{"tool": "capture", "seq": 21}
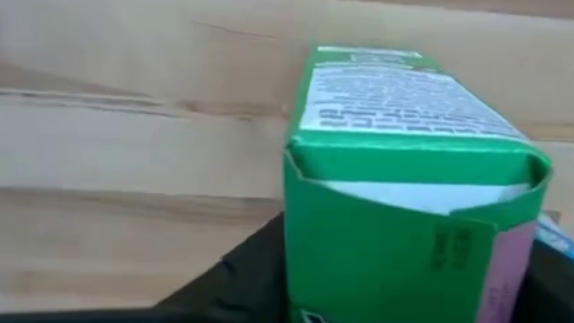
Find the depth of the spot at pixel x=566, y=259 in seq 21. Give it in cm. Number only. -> 7
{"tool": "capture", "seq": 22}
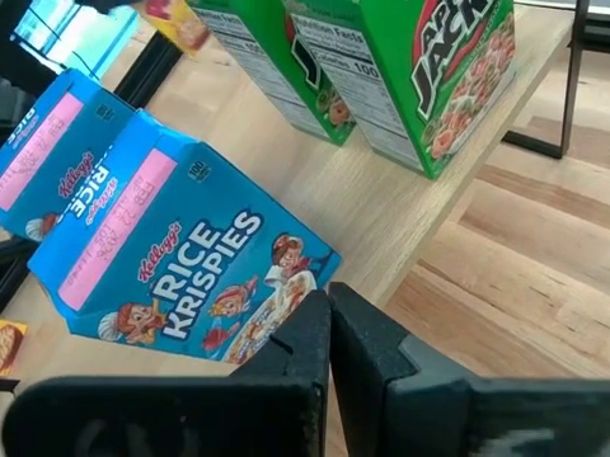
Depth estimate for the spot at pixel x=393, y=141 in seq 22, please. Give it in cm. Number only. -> 20
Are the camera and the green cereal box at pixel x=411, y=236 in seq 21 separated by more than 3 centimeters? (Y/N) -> Y.
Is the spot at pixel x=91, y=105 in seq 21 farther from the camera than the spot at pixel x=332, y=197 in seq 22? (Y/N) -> N.
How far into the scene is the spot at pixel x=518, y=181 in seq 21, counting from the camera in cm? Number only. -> 6
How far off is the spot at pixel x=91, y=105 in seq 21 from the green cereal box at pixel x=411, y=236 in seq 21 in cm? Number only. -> 17
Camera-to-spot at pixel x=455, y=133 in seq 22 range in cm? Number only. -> 21
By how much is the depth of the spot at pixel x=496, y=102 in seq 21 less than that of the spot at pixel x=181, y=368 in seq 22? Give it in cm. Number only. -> 7
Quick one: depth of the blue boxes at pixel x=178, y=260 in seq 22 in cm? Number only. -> 14
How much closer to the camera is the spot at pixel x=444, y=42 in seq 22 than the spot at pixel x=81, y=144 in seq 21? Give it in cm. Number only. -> 4
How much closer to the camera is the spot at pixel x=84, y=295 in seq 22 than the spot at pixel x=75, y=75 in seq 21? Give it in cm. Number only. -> 7
